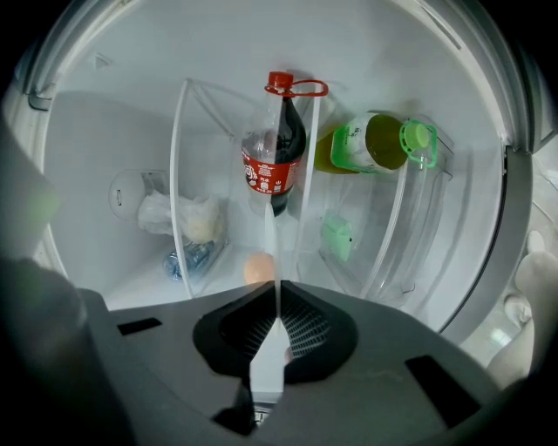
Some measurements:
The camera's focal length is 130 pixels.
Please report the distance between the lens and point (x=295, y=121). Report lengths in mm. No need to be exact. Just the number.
158
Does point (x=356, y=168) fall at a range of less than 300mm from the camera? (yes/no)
Yes.
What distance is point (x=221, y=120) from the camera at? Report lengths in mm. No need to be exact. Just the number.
268
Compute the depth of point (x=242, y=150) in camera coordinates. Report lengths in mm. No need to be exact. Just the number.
188
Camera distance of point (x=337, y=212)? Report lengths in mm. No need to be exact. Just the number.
443
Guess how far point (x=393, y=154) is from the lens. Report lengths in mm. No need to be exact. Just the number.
137
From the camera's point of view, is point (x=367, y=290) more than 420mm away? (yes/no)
No.
